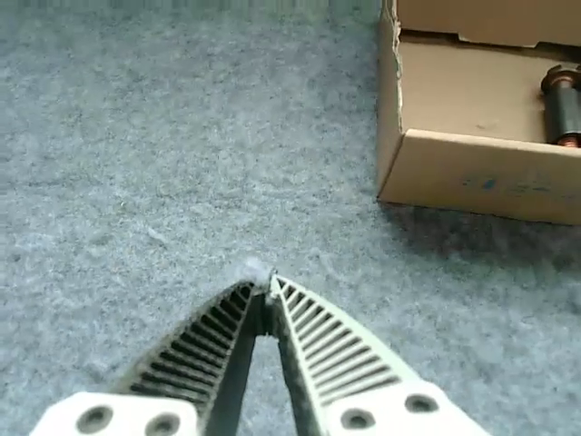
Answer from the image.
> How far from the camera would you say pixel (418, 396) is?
77 mm.
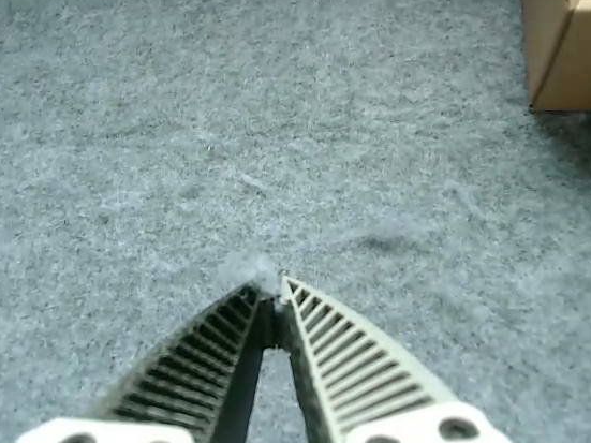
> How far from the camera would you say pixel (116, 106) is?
227 mm.
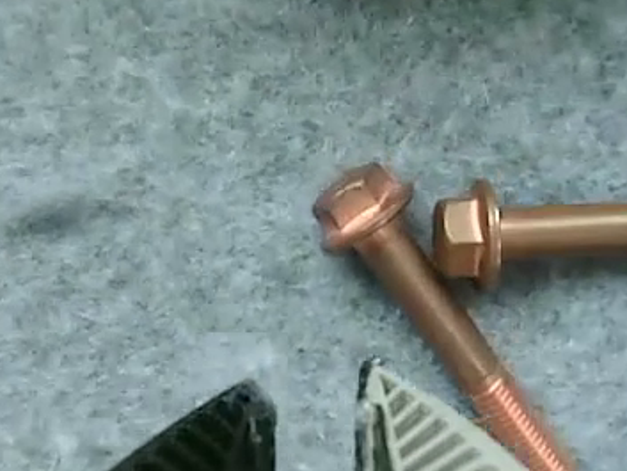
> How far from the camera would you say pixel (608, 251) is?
149 mm.
